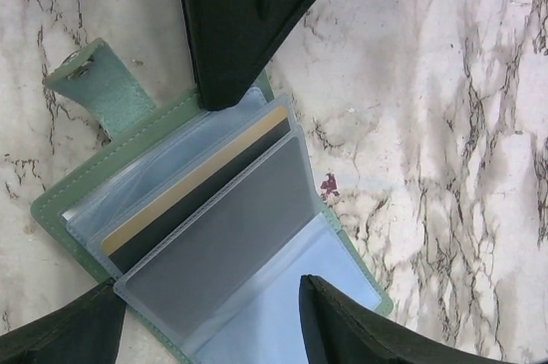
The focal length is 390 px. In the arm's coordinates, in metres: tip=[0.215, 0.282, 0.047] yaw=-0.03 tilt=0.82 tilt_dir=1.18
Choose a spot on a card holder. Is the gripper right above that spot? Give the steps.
Card holder: at (159, 122)
Going straight down, the gripper lands at: (204, 276)
Error right in the image: about -0.018 m
Error up in the image: about 0.061 m
Image right, in the arm's axes = (cos(yaw), sin(yaw)) = (cos(-0.03), sin(-0.03)) = (1.000, -0.030)
Image up, in the arm's axes = (-sin(yaw), cos(yaw)) = (0.030, 1.000)
Move = error right * image right + error up * image up = -0.018 * (1.000, -0.030) + 0.061 * (0.030, 1.000) = (-0.016, 0.062) m
Goal = tip + move = (0.215, 0.282) + (-0.016, 0.062) = (0.199, 0.344) m
Length of the move = sqrt((-0.016)^2 + 0.062^2) = 0.064 m
Lined up (within 0.02 m)? 0.064 >= 0.02, so no
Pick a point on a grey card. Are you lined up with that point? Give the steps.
Grey card: at (219, 242)
Going straight down, the gripper lands at: (204, 276)
Error right in the image: about 0.006 m
Error up in the image: about 0.014 m
Image right, in the arm's axes = (cos(yaw), sin(yaw)) = (cos(-0.03), sin(-0.03)) = (1.000, -0.030)
Image up, in the arm's axes = (-sin(yaw), cos(yaw)) = (0.030, 1.000)
Move = error right * image right + error up * image up = 0.006 * (1.000, -0.030) + 0.014 * (0.030, 1.000) = (0.006, 0.014) m
Goal = tip + move = (0.215, 0.282) + (0.006, 0.014) = (0.221, 0.296) m
Length of the move = sqrt(0.006^2 + 0.014^2) = 0.015 m
Lined up (within 0.02 m)? 0.015 < 0.02, so yes
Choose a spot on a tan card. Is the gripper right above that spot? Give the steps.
Tan card: at (189, 187)
Going straight down, the gripper lands at: (204, 276)
Error right in the image: about -0.009 m
Error up in the image: about 0.037 m
Image right, in the arm's axes = (cos(yaw), sin(yaw)) = (cos(-0.03), sin(-0.03)) = (1.000, -0.030)
Image up, in the arm's axes = (-sin(yaw), cos(yaw)) = (0.030, 1.000)
Move = error right * image right + error up * image up = -0.009 * (1.000, -0.030) + 0.037 * (0.030, 1.000) = (-0.008, 0.037) m
Goal = tip + move = (0.215, 0.282) + (-0.008, 0.037) = (0.207, 0.319) m
Length of the move = sqrt((-0.008)^2 + 0.037^2) = 0.038 m
Lined up (within 0.02 m)? 0.038 >= 0.02, so no
